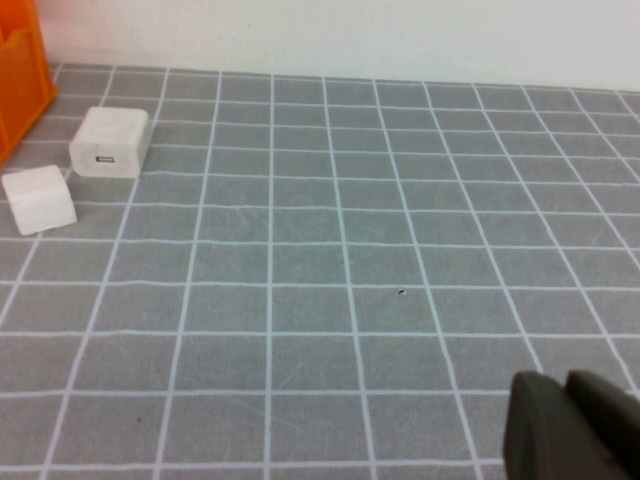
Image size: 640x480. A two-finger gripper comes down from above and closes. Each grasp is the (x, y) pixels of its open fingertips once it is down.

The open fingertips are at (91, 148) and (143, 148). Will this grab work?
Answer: No

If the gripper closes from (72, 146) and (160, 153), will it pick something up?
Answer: Yes

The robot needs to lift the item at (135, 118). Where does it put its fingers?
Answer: [[60, 147], [170, 153]]

